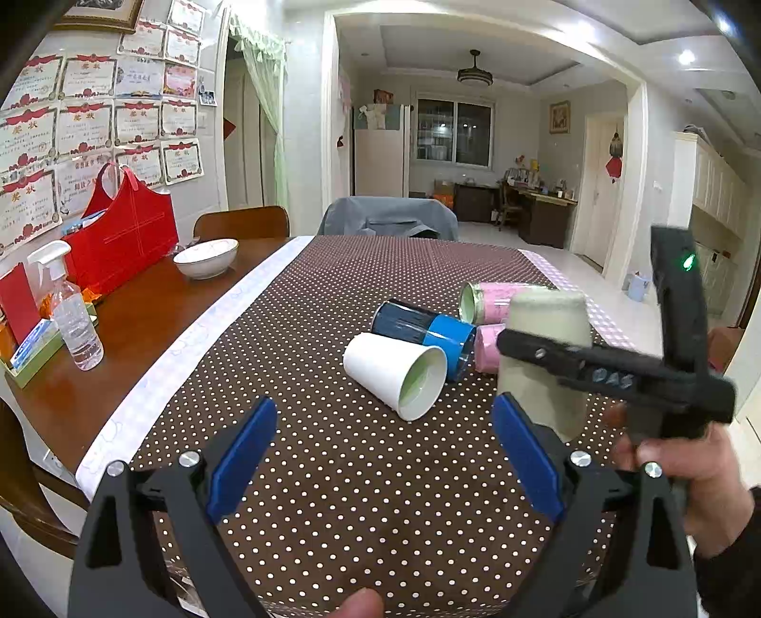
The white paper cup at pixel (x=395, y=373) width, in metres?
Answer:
0.061 m
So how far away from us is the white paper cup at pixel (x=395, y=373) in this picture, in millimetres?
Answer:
246 mm
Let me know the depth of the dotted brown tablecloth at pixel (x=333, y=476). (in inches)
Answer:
8.4 in
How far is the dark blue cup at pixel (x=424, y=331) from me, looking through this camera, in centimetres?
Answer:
30.6 cm
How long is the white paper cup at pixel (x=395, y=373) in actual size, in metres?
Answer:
0.104 m
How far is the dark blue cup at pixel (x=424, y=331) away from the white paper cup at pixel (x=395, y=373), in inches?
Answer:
3.0 in
